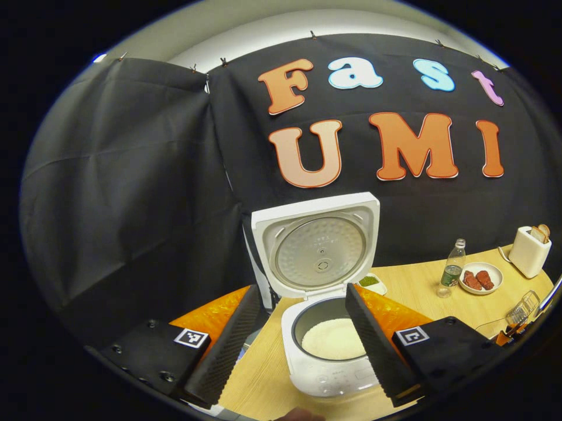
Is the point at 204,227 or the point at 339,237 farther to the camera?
the point at 204,227

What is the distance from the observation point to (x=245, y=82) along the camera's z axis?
2.600 feet

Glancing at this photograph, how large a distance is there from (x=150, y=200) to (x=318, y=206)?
583mm

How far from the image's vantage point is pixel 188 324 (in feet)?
0.257

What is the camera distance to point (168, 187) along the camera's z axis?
0.637 m

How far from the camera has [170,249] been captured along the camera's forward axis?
1.978 ft

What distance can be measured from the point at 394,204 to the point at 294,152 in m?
0.493

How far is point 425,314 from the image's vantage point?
330 millimetres

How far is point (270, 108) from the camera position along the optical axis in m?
0.774

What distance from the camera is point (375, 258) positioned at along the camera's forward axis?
0.735 meters

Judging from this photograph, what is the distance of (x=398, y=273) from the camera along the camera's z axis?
1.933 feet

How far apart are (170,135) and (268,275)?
0.754m

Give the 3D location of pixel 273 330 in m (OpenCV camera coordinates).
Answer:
(-0.035, 0.416, 0.462)

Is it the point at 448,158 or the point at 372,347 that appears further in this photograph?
the point at 448,158

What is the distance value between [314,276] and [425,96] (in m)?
0.845

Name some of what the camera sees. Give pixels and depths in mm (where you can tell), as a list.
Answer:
- white rice cooker [328,375]
- inner pot [332,338]: 322 mm

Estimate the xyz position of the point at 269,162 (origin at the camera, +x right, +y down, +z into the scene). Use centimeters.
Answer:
(-6.0, -27.0, 90.7)

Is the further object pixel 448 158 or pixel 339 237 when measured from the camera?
pixel 448 158
